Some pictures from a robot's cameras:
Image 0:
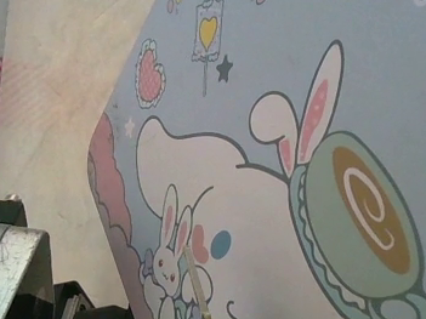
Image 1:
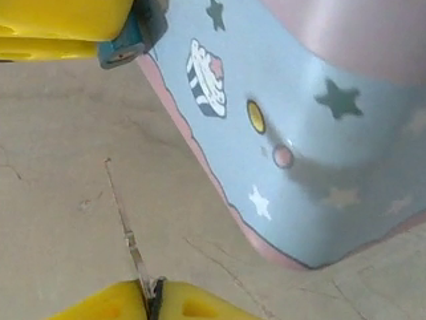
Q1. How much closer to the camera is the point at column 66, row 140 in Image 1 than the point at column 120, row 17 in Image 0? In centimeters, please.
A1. 10.8 cm

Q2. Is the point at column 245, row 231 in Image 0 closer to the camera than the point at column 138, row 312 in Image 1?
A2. no

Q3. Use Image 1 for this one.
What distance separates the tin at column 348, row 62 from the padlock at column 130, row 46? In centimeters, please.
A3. 6.5 cm

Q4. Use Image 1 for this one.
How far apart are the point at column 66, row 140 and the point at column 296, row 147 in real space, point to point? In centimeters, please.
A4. 15.4 cm

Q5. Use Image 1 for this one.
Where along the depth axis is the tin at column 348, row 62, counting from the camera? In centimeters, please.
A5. 7.0 cm

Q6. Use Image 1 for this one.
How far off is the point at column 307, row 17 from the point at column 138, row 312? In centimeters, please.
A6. 4.9 cm

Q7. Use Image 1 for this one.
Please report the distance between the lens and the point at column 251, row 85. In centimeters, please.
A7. 9.1 cm

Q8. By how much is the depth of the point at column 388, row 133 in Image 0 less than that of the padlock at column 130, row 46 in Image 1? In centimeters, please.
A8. 4.4 cm

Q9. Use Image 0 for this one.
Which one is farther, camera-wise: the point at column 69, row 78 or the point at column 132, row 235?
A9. the point at column 69, row 78

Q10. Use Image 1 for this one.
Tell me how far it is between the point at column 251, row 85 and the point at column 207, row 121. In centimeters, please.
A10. 2.2 cm

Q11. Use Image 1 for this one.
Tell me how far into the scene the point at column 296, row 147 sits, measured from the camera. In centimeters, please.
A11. 8.7 cm

